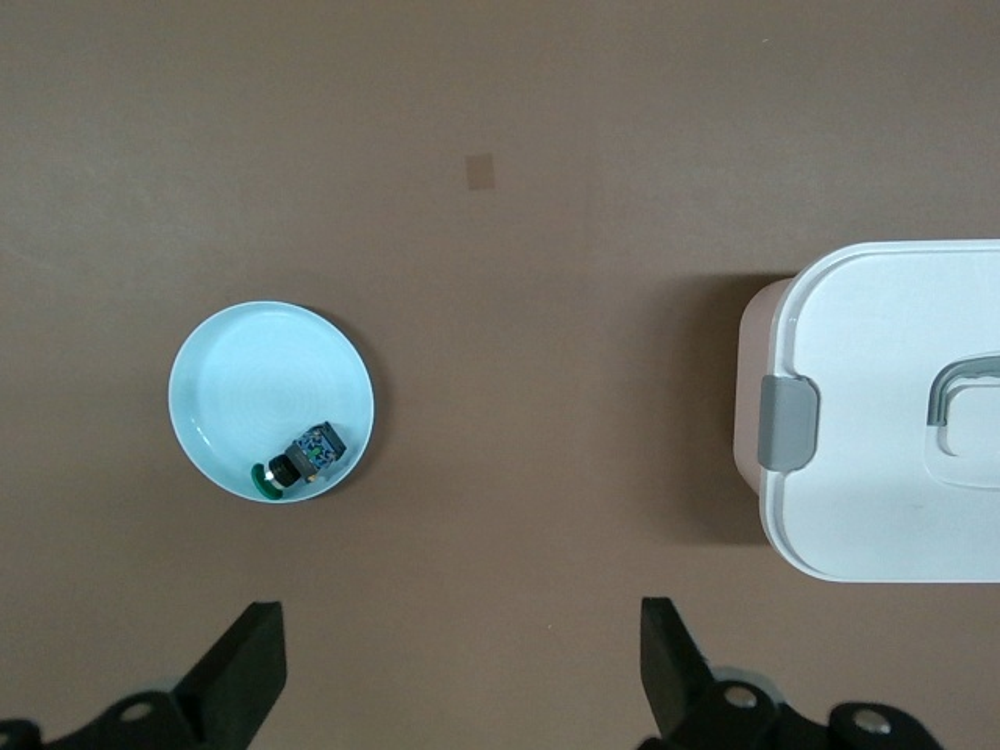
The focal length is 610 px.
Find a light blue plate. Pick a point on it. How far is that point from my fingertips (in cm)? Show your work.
Where the fingertips would meet: pixel (466, 610), depth ≈ 16.4 cm
Light blue plate: pixel (266, 371), depth ≈ 55.5 cm
Forward = object depth − fingertip depth = 55.5 − 16.4 = 39.1 cm
Right of the fingertips ≈ -20.9 cm
Down from the fingertips ≈ -7.2 cm
Total distance = √(forward² + right² + down²) = √(39.1² + (-20.9)² + (-7.2)²) = 44.9 cm
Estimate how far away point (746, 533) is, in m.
0.578
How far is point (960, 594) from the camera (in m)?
0.586
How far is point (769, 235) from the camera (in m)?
0.534
